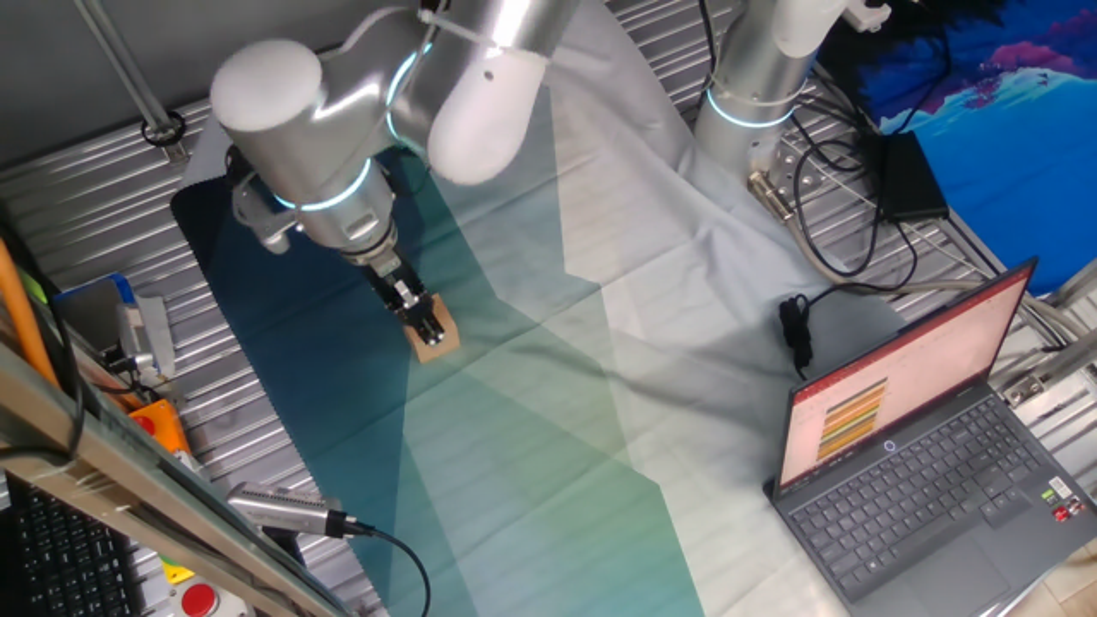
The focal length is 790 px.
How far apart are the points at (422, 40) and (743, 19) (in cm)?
47.7
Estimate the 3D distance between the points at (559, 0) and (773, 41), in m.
0.432
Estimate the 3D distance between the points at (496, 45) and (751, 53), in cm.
48.1
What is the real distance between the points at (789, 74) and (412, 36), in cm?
54.2
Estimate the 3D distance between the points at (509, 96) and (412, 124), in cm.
8.4
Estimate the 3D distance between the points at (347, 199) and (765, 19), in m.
0.536
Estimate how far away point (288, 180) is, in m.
0.695
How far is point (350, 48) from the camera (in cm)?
65.8
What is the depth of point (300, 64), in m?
0.624
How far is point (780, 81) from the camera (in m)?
1.009
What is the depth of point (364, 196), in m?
0.757
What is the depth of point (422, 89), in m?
0.642
